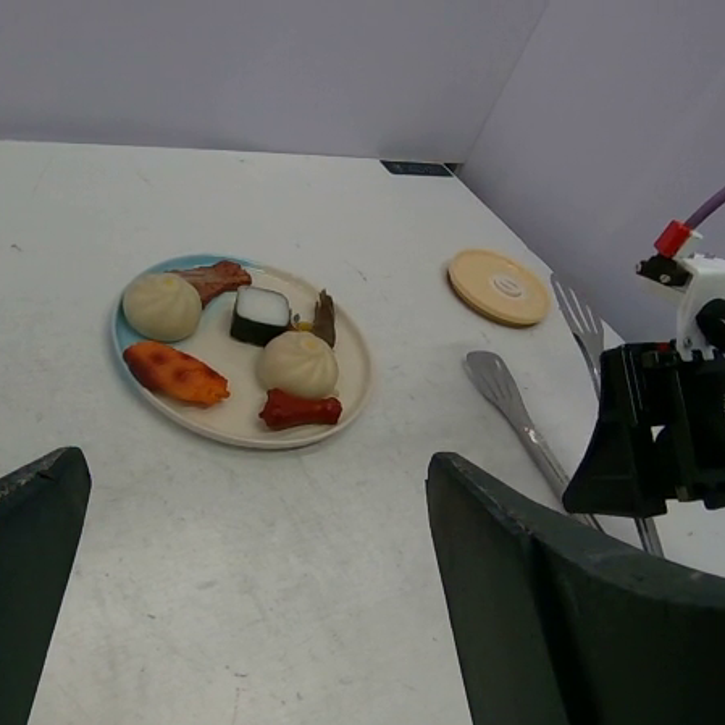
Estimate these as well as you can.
To bring the plate @ (233, 423) to the middle of the view, should the image content be dragged left or right?
right
Sorting detections by x descending, would the plate @ (233, 423) come after or before an object sitting exactly at the image centre?
after
Say someone nudges the white dumpling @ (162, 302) straight toward the middle of the picture. Would it slide left or right?
right
